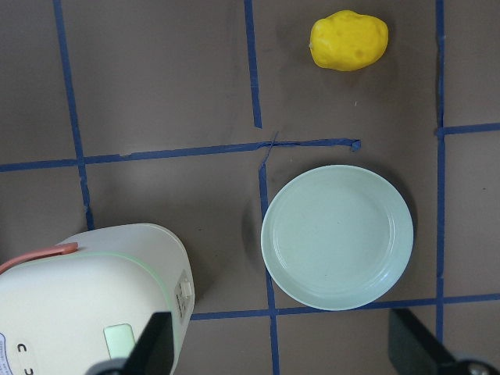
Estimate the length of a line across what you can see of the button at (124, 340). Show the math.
True span ≈ 2.6 cm
Edges: (106, 344), (134, 338)
Apparent span = √((134 − 106)² + (344 − 338)²) = 29 px
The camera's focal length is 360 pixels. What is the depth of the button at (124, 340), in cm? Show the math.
Distance = focal length × true span ÷ apparent span = 360 × 2.6 ÷ 29 = 32.3 cm
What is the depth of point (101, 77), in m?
0.47
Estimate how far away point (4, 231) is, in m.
0.51
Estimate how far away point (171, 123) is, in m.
0.48
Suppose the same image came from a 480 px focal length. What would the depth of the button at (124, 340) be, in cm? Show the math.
Distance = focal length × true span ÷ apparent span = 480 × 2.6 ÷ 29 = 43.0 cm
